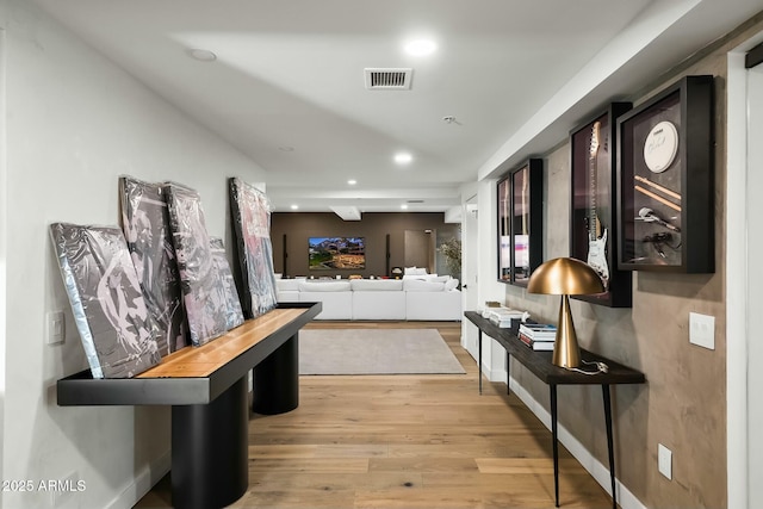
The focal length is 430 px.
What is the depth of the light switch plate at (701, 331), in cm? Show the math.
Opposite edges: (701, 313), (701, 347)
True span ≈ 13.3 cm
Apparent span = 347 − 313 = 34 px
Depth = focal length × true span / apparent span = 430 × 13.3 / 34 = 168.2 cm
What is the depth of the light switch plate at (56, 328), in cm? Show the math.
Opposite edges: (55, 311), (55, 345)
True span ≈ 13.9 cm
Apparent span = 345 − 311 = 34 px
Depth = focal length × true span / apparent span = 430 × 13.9 / 34 = 175.8 cm
